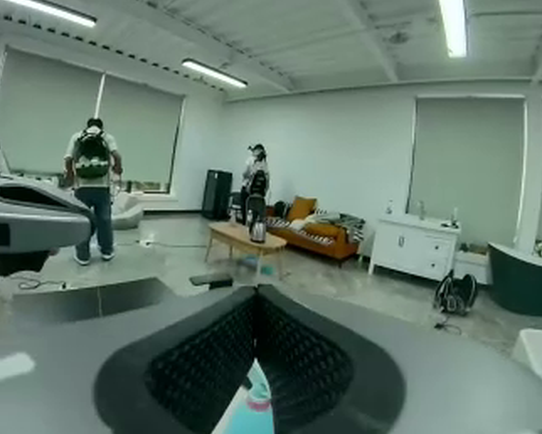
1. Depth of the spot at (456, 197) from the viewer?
Roughly 3107 mm.
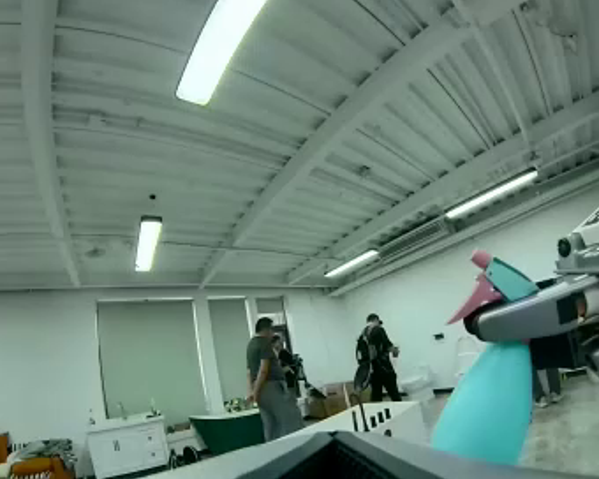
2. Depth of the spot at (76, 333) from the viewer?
Roughly 3114 mm.
